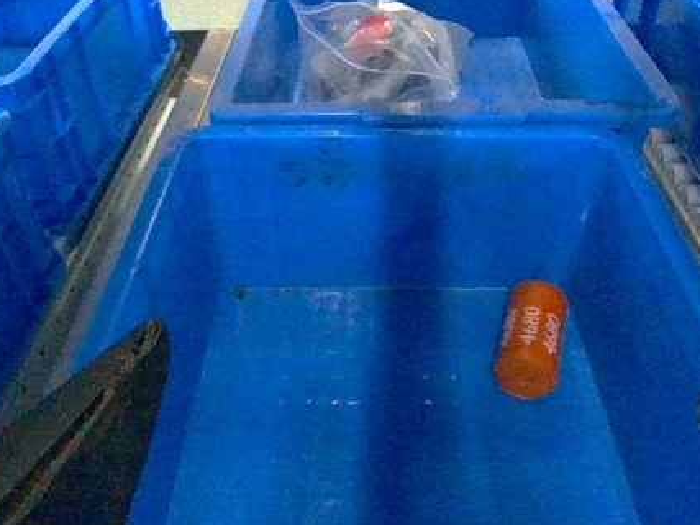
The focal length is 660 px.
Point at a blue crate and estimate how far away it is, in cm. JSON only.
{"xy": [553, 58], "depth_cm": 75.9}
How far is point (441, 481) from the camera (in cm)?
43.4
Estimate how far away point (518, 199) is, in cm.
49.9
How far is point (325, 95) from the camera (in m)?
0.717
